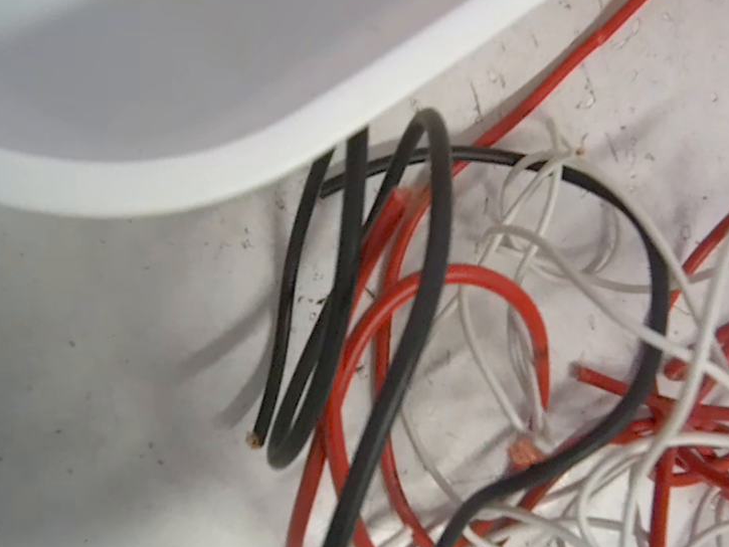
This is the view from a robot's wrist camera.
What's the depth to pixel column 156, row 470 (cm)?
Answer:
About 14.0 cm.
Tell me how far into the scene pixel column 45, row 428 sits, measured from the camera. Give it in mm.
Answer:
About 134 mm.
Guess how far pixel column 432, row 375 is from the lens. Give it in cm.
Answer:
About 15.7 cm.
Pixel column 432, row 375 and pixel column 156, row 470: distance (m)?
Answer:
About 0.064 m.
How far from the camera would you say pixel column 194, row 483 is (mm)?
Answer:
About 142 mm.
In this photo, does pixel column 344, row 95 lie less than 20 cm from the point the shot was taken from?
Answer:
Yes.
